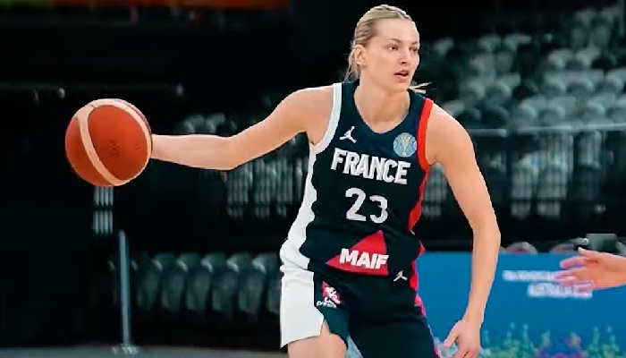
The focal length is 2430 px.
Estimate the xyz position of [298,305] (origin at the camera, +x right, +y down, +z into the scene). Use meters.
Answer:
(-0.05, 0.41, 7.95)

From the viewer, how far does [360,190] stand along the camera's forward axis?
8086mm

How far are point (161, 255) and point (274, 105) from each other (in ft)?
9.01

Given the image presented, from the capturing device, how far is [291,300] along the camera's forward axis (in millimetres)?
8023

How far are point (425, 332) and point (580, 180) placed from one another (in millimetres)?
8968

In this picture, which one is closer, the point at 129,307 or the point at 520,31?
the point at 129,307

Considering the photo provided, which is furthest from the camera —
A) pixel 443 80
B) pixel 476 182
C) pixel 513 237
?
pixel 443 80

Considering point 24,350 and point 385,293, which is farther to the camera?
point 24,350

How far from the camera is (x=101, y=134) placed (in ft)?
28.3

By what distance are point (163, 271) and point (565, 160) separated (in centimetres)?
442

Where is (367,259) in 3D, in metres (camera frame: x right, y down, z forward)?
(0.18, 0.27, 8.08)

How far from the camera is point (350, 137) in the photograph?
8.09 m

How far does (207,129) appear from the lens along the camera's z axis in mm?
21062

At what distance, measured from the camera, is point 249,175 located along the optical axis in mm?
19391

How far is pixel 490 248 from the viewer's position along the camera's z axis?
7.90 m

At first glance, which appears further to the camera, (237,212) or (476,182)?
(237,212)

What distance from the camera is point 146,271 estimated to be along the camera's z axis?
66.6 feet

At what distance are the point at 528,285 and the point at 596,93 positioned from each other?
7042 mm

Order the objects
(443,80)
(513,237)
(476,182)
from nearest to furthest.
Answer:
(476,182)
(513,237)
(443,80)

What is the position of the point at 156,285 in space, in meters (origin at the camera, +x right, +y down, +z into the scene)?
(-1.31, 0.89, 20.23)

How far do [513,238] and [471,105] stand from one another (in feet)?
10.6

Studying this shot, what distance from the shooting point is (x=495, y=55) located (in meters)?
23.1

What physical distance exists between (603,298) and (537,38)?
1073 centimetres
